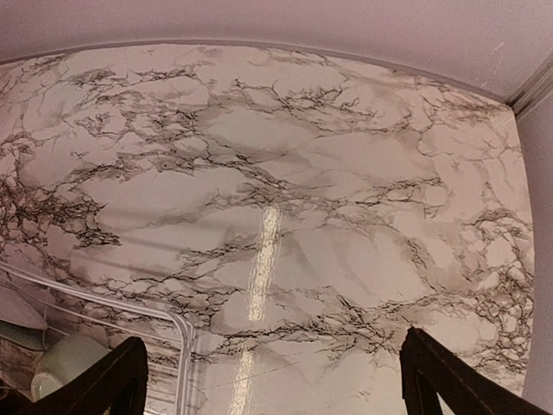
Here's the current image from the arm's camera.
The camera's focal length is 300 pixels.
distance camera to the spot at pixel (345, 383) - 10.7 in
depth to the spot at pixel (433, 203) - 13.0 in
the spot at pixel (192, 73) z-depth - 15.5 in
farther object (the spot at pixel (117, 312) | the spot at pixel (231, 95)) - The spot at pixel (231, 95)
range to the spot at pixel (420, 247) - 12.4 in
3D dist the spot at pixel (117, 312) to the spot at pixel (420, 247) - 14.0 in
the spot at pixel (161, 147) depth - 14.1 in
